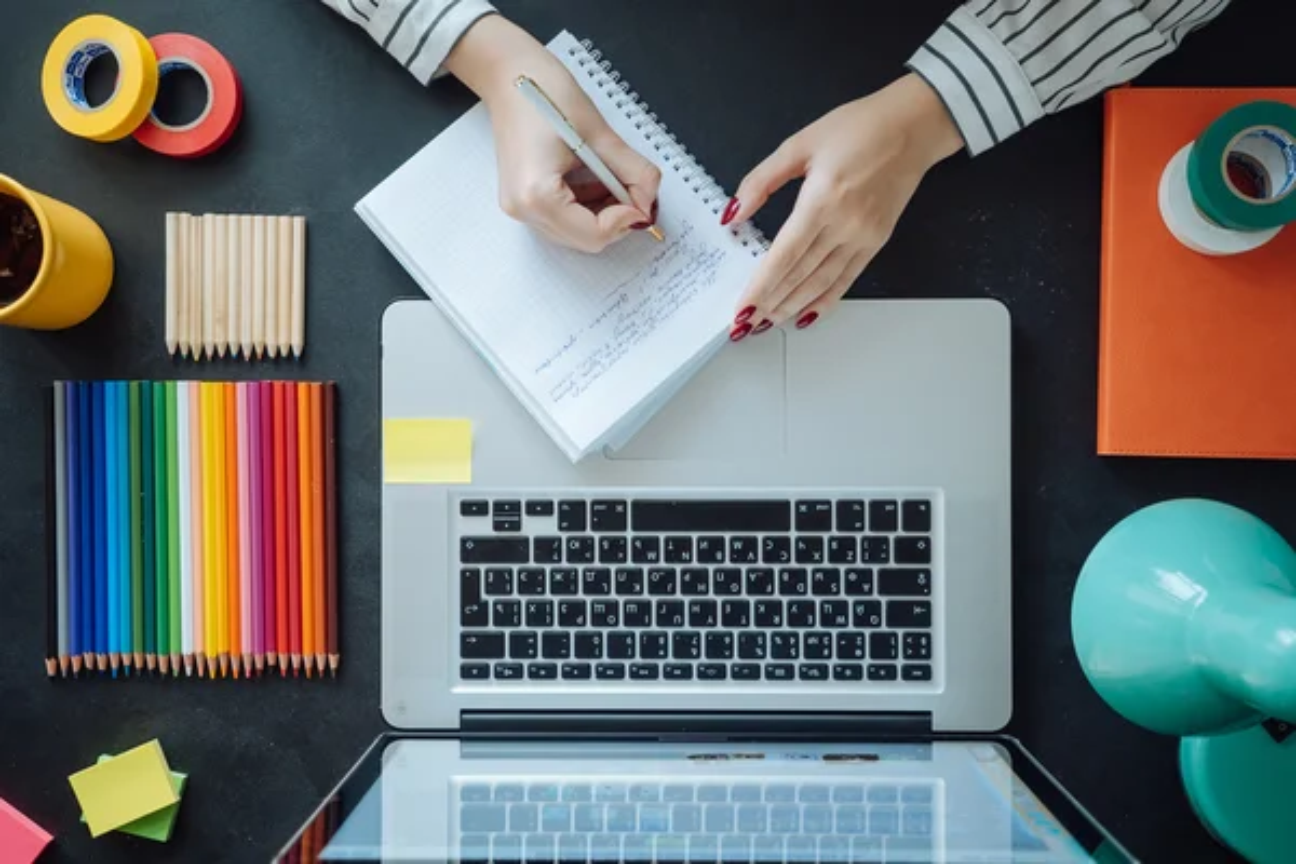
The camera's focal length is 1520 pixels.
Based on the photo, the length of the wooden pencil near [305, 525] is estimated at 175 mm.
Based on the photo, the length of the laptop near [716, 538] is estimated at 364 mm.
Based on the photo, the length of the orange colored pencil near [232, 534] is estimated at 175 mm.
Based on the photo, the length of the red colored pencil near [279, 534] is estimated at 173 mm.
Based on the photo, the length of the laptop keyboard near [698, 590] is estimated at 273 mm.
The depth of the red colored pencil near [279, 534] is 905 mm.
